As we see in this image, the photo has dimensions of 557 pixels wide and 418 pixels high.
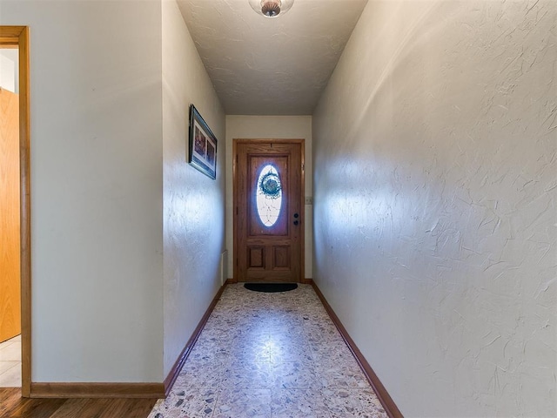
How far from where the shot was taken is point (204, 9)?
1.75 meters

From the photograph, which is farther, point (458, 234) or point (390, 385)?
point (390, 385)

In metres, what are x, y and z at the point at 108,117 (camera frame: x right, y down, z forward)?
(-0.94, -0.50, 1.47)

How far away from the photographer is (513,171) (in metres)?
0.66

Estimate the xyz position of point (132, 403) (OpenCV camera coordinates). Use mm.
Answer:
(-766, 1022, 1401)

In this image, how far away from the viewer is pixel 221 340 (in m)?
2.09

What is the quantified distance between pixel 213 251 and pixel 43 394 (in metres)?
1.64

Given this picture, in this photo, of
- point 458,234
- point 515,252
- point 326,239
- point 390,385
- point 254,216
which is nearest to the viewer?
point 515,252

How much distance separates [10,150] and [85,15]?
1.38m

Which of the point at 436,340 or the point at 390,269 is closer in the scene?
the point at 436,340

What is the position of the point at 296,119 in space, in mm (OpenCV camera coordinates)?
(256, -1280, 3828)

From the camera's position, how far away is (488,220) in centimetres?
74

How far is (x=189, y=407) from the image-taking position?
1.37 metres

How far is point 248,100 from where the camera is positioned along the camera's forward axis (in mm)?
3250

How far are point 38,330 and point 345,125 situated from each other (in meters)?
2.38

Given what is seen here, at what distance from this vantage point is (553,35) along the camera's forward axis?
0.57 m

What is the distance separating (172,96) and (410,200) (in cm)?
146

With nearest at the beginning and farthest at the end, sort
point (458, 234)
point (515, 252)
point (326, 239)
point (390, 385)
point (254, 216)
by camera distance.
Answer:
point (515, 252) < point (458, 234) < point (390, 385) < point (326, 239) < point (254, 216)

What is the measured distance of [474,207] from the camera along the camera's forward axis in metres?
0.79

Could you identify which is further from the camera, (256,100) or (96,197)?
(256,100)

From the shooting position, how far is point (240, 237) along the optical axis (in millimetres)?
3852

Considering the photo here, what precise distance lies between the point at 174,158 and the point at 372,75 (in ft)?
4.26

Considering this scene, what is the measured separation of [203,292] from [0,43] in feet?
6.82
